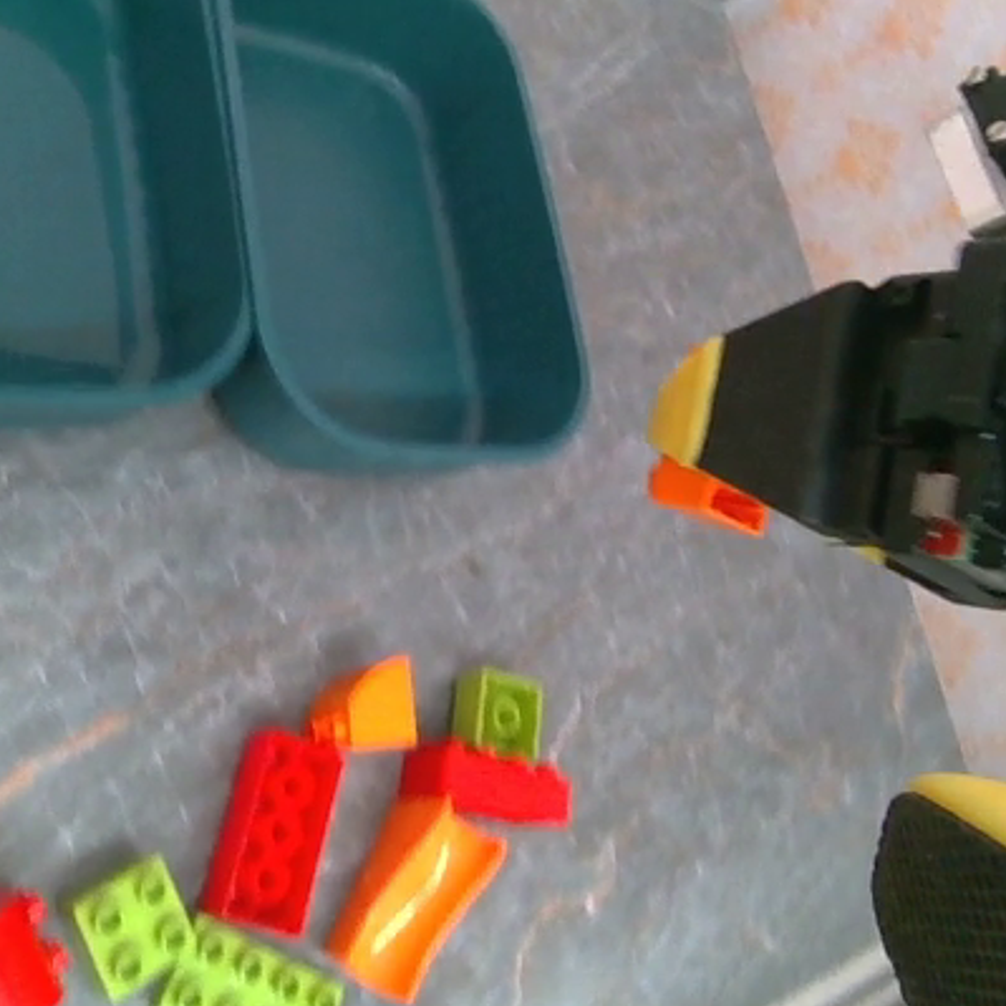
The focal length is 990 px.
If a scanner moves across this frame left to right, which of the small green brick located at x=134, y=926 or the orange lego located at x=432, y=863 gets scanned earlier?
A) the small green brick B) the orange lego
A) the small green brick
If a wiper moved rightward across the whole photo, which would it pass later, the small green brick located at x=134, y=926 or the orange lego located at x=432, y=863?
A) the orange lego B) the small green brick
A) the orange lego
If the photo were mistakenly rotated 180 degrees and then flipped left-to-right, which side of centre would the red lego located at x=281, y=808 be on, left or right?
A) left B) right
A) left
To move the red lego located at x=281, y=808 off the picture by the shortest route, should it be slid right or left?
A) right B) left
B) left
